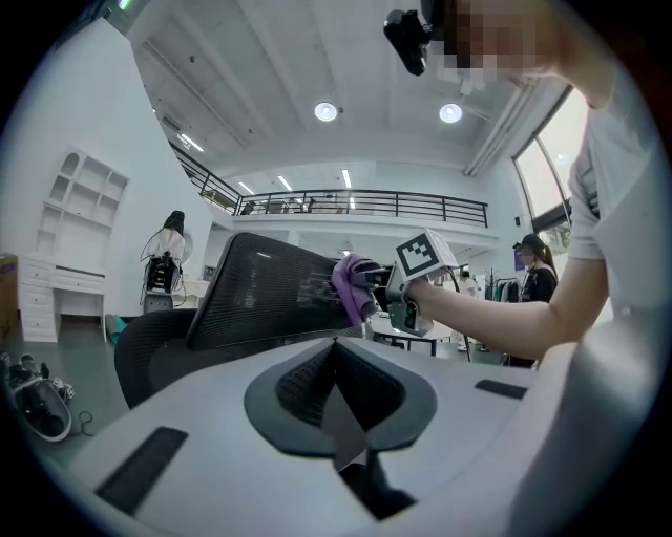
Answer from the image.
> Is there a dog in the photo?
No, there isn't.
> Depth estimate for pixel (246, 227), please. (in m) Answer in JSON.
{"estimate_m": 4.55}
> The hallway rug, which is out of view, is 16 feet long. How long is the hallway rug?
The hallway rug is 16 feet long.
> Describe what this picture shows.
A person holding a gripper device with a purple cloth wipes a black mesh chair in a bright, high-ceilinged room with an upper railing, while someone else stands in the background.
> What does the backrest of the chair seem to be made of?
Black mesh.
